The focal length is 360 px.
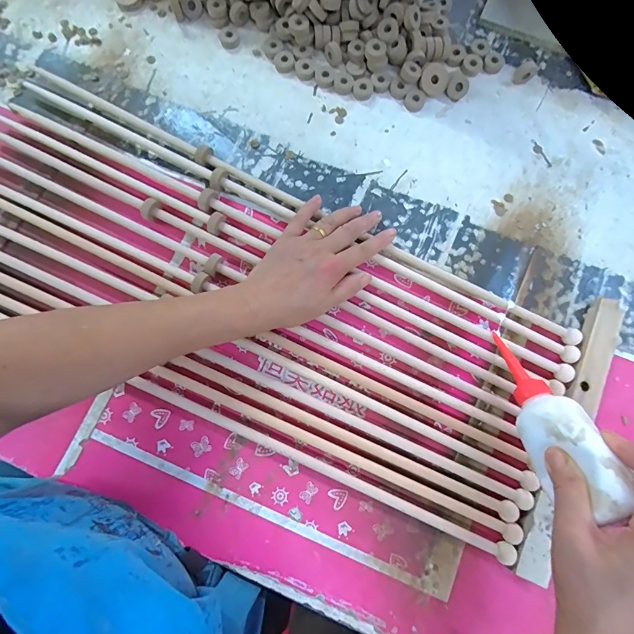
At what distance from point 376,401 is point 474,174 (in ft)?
0.969

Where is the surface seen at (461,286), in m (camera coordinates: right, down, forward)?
(0.163, -0.034, 0.408)

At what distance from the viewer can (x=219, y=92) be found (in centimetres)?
45.3

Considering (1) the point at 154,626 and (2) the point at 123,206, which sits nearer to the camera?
(1) the point at 154,626

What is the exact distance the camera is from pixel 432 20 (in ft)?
1.466

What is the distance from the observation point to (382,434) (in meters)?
0.373

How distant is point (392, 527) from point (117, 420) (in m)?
0.301

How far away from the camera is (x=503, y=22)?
1.530 feet

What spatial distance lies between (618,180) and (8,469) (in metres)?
0.745

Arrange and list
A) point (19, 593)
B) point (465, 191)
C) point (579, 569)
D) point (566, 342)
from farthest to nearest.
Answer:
1. point (465, 191)
2. point (566, 342)
3. point (579, 569)
4. point (19, 593)

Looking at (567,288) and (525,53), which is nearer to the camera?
(567,288)

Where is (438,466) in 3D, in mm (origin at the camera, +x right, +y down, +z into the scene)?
(124, 151, 366)

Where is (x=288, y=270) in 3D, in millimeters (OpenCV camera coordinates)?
(-29, -47, 358)

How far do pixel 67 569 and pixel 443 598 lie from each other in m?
0.328

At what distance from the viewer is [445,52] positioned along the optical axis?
45.0cm

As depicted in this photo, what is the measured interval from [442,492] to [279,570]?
0.177 m

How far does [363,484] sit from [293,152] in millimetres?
383

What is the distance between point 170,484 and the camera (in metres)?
0.365

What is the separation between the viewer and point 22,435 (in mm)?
374

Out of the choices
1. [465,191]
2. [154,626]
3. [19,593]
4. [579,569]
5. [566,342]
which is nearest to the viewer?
[19,593]

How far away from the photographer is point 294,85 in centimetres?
45.4

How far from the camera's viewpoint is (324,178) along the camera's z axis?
0.433 meters
